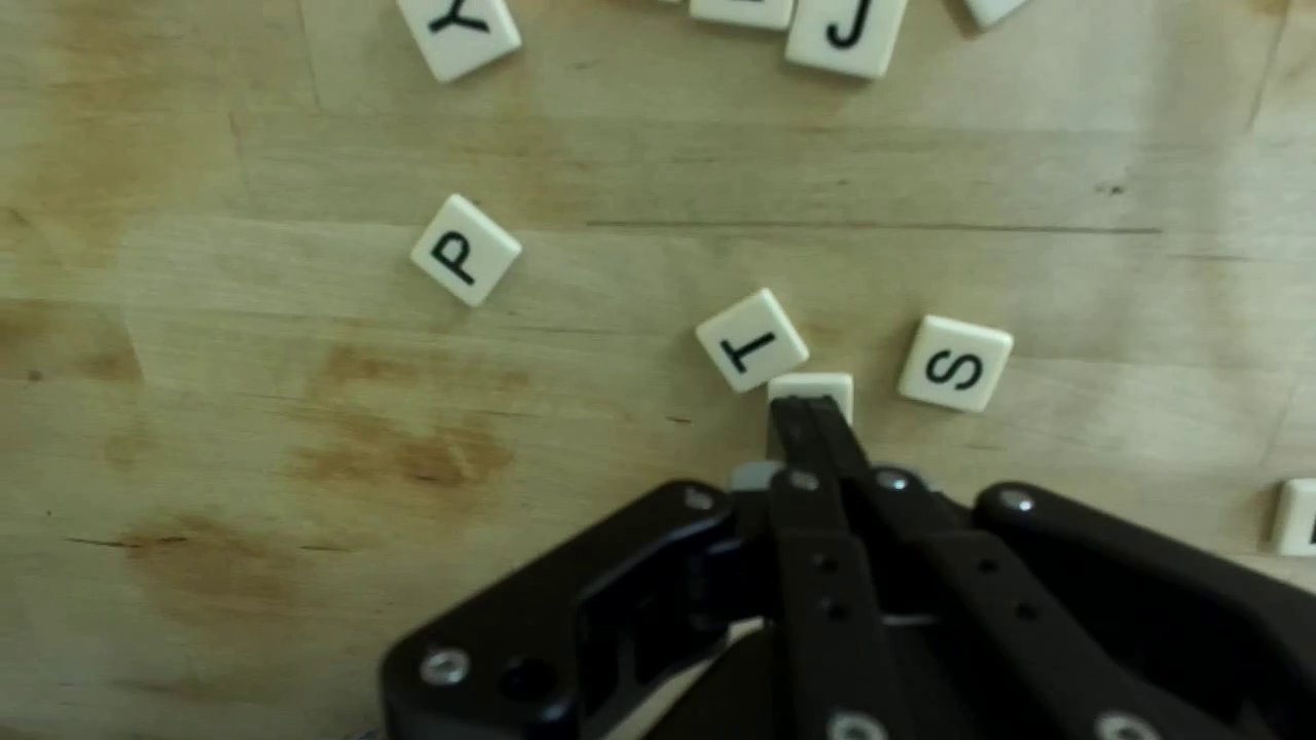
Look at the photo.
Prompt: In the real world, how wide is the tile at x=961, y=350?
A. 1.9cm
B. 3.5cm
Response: A

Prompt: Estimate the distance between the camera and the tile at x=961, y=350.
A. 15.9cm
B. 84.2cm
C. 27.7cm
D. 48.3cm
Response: A

